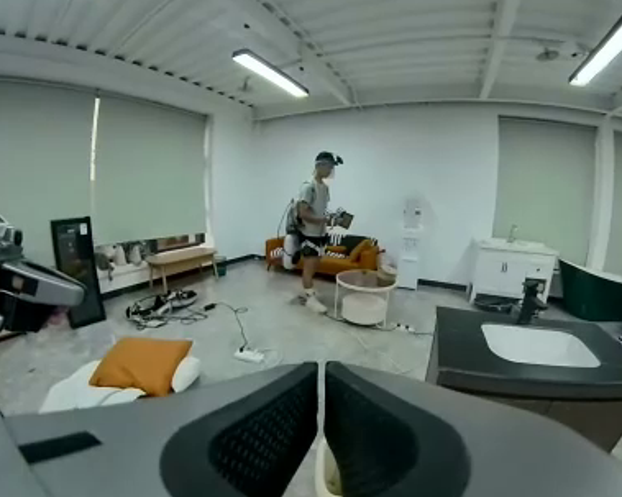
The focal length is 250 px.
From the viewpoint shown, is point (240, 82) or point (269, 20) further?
point (240, 82)

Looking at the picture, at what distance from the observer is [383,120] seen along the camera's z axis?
11.253 ft

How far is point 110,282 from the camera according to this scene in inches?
104.59

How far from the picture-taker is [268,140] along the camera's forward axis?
4490mm

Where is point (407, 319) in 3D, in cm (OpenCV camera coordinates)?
(101.2, 74.7, 244.4)

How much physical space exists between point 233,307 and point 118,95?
3.15m

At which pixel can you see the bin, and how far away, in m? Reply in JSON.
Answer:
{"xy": [329, 478], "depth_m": 0.639}

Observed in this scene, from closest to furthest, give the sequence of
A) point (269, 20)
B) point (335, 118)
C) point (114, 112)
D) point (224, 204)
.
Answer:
1. point (269, 20)
2. point (114, 112)
3. point (335, 118)
4. point (224, 204)

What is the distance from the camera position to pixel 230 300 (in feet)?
9.46

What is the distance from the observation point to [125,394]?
94.3 centimetres

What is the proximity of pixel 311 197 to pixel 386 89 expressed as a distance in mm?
2236

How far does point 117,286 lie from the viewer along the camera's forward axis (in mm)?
2741

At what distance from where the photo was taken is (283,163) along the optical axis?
14.407 feet

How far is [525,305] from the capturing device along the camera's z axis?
0.82 m

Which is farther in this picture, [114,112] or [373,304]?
[114,112]

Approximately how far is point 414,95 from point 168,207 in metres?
3.97

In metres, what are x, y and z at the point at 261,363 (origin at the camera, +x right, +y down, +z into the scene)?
(-0.376, 0.862, 1.762)

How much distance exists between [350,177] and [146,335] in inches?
133.28
